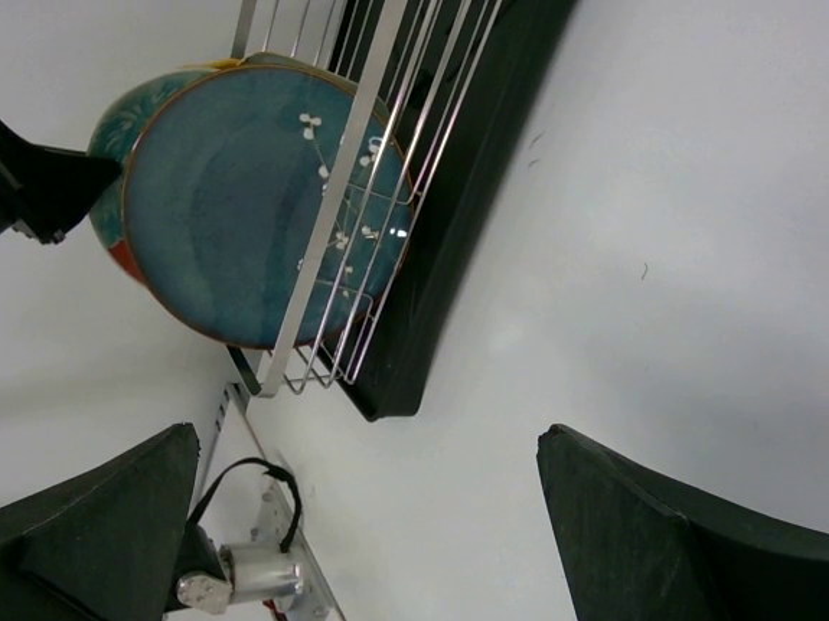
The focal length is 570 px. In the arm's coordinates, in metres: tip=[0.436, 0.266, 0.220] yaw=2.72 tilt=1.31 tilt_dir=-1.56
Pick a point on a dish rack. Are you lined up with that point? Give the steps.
Dish rack: at (456, 68)
Where the gripper would land if it went straight down: (760, 450)
Gap right in the image ≈ -0.140 m
Gap up in the image ≈ 0.280 m
Image right, in the arm's axes = (cos(yaw), sin(yaw)) = (cos(2.72), sin(2.72)) = (-0.912, 0.409)
Image up, in the arm's axes = (-sin(yaw), cos(yaw)) = (-0.409, -0.912)
Move = gap right × image right + gap up × image up = -0.140 × (-0.912, 0.409) + 0.280 × (-0.409, -0.912) = (0.013, -0.313) m
Target = tip + move = (0.436, 0.266) + (0.013, -0.313) = (0.449, -0.047) m
Length of the move = √(0.013² + (-0.313)²) = 0.313 m
Lined up (within 0.02 m)? 0.313 ≥ 0.02, so no
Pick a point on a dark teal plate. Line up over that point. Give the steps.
Dark teal plate: at (228, 172)
Where the gripper would land if it went straight down: (760, 450)
Gap right in the image ≈ -0.229 m
Gap up in the image ≈ 0.197 m
Image right, in the arm's axes = (cos(yaw), sin(yaw)) = (cos(2.72), sin(2.72)) = (-0.912, 0.409)
Image up, in the arm's axes = (-sin(yaw), cos(yaw)) = (-0.409, -0.912)
Move = gap right × image right + gap up × image up = -0.229 × (-0.912, 0.409) + 0.197 × (-0.409, -0.912) = (0.128, -0.273) m
Target = tip + move = (0.436, 0.266) + (0.128, -0.273) = (0.564, -0.007) m
Length of the move = √(0.128² + (-0.273)²) = 0.302 m
Lined up before moving (within 0.02 m)? 0.302 ≥ 0.02, so no
